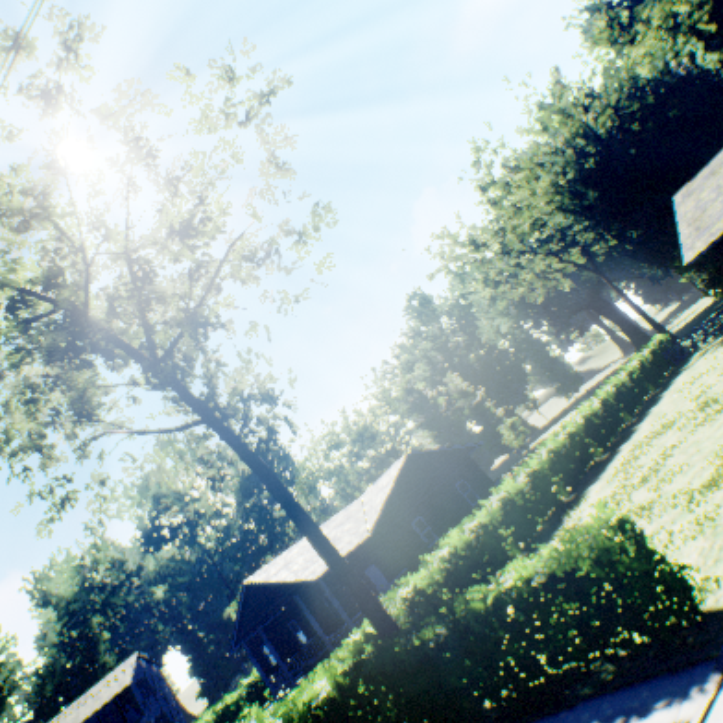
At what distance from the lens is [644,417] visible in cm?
3573

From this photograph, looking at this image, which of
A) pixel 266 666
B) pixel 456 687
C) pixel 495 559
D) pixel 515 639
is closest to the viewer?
pixel 515 639

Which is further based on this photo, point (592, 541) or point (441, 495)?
point (441, 495)

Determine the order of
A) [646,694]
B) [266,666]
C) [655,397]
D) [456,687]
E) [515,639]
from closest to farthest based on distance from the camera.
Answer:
[646,694], [515,639], [456,687], [655,397], [266,666]

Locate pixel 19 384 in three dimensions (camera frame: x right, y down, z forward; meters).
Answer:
(-12.91, 0.85, 20.79)

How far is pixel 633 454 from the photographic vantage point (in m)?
28.0

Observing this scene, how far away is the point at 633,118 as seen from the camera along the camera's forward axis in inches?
1654

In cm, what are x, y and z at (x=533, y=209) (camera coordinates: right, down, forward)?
(1245, -1153, 4511)

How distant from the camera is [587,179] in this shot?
43346 mm

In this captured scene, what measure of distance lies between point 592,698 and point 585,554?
2.35 meters

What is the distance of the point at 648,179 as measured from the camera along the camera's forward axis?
138 ft

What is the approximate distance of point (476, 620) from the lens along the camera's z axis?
12420 millimetres

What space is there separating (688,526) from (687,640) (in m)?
5.18

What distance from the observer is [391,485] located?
3478 centimetres

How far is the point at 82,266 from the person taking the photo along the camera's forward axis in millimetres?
18173

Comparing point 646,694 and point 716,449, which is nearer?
point 646,694

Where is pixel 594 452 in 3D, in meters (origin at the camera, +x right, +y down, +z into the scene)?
(12.20, 4.67, 34.42)

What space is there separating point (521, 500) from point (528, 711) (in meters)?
18.2

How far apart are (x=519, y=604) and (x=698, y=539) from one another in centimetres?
488

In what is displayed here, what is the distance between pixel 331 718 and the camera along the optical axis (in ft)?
54.2

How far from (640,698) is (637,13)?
6256 centimetres

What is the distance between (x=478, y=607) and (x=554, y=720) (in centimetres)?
206

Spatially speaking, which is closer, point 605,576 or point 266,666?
point 605,576
